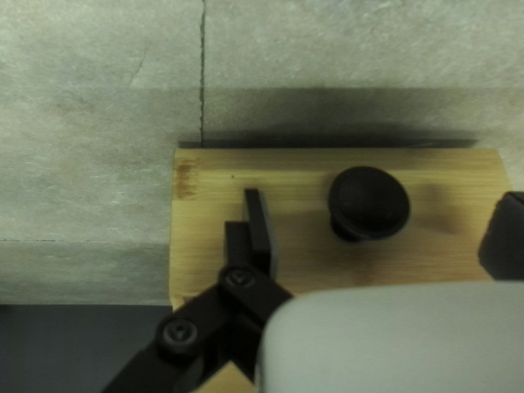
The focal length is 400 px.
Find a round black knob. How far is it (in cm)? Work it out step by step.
Location: (368, 201)
Opposite edges: (328, 207), (408, 198)
Span in pixels = √((408 - 328)² + (207 - 198)²) = 81 px
Physical span ≈ 3.2 cm
Distance = focal length × physical span / span in pixels = 400 × 3.2 / 81 = 15.8 cm
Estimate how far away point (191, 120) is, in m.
0.186
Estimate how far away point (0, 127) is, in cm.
19.4
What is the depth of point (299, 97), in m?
0.172
